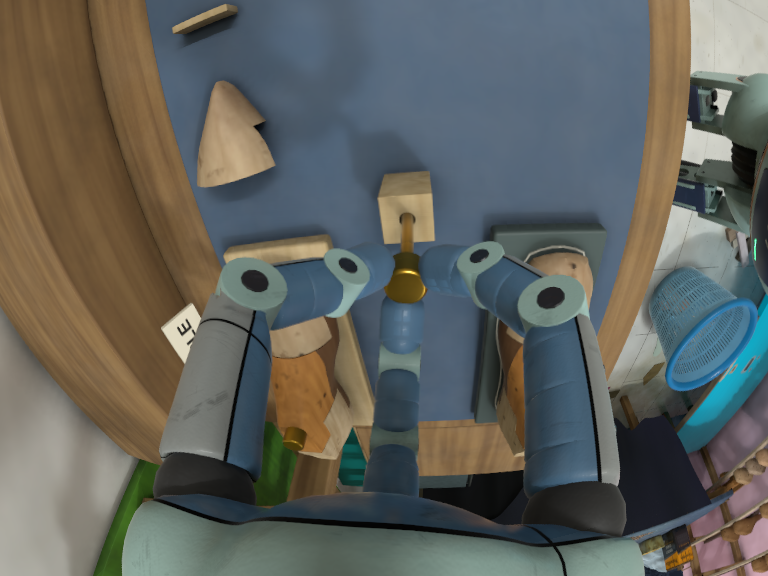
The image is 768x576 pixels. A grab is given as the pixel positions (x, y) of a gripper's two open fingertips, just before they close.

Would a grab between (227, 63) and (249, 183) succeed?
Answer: Yes

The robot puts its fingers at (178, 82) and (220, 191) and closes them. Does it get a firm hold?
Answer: No

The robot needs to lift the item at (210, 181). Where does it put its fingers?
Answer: [[194, 148], [288, 132]]

